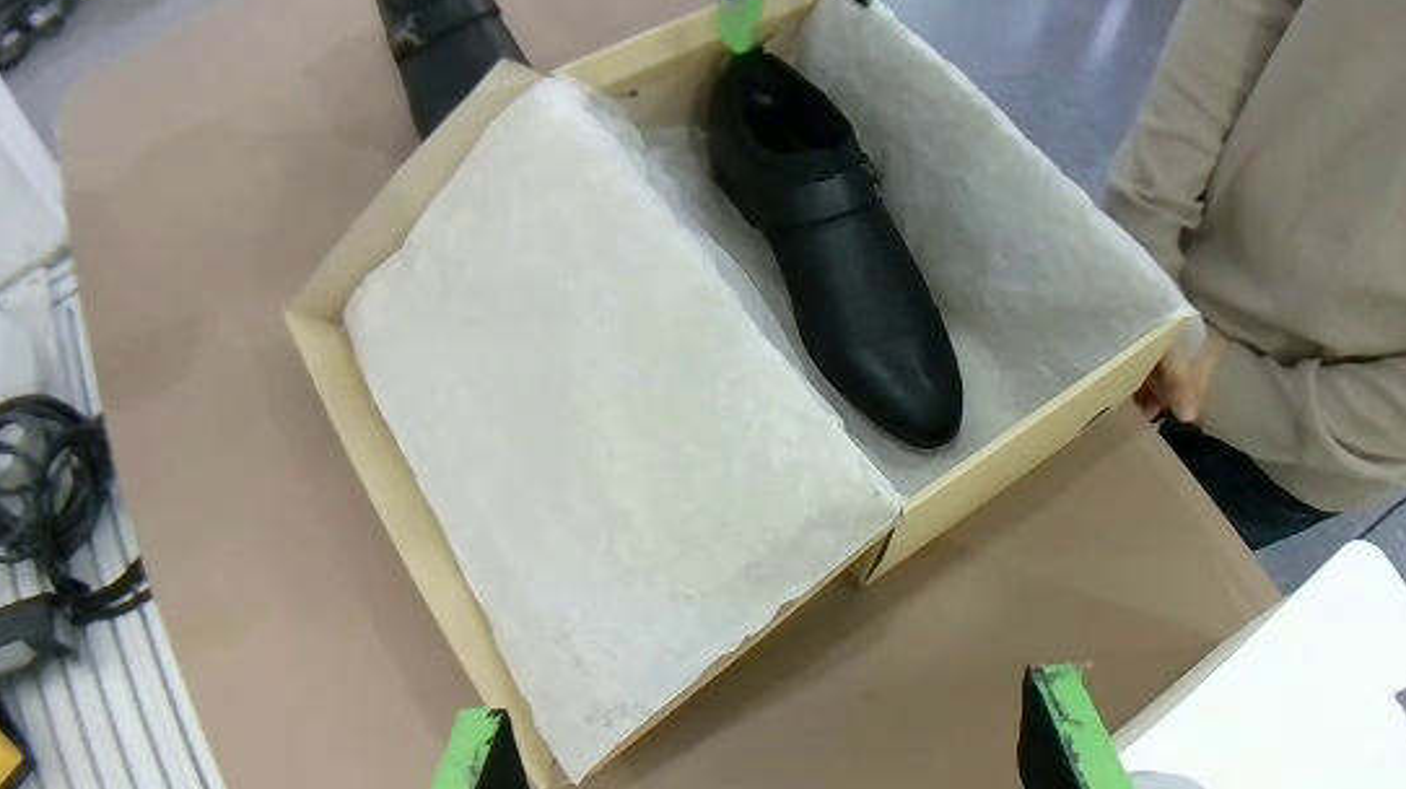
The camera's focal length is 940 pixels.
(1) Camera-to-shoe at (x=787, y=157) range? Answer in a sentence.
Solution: The camera is separated from the shoe at (x=787, y=157) by 52.1 centimetres.
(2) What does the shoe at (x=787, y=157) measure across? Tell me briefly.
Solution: Width-wise, the shoe at (x=787, y=157) comes in at 7.1 centimetres.
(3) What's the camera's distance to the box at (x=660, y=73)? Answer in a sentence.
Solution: The distance between the camera and the box at (x=660, y=73) comes out to 55.5 centimetres.
